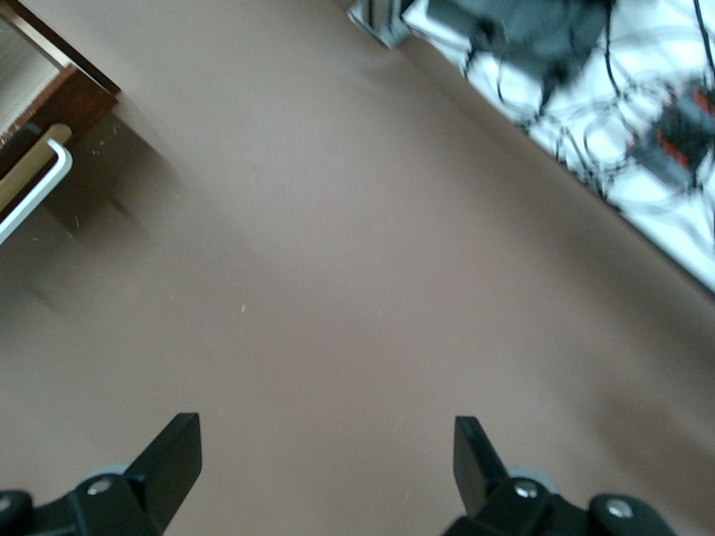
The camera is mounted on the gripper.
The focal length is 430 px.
the surface at 374,481 distance from viewpoint: 58 cm.
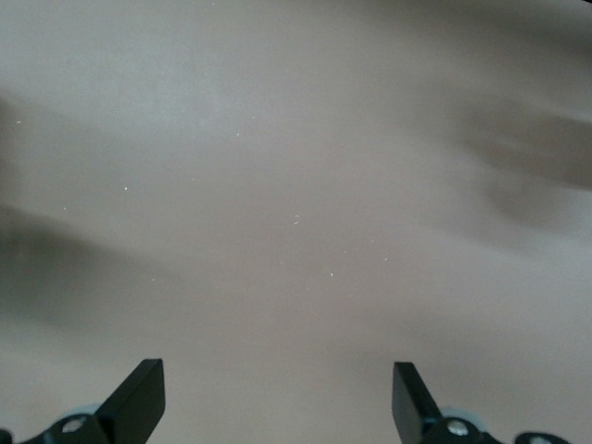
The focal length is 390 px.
the surface at 212,123 distance from viewpoint: 59 cm.
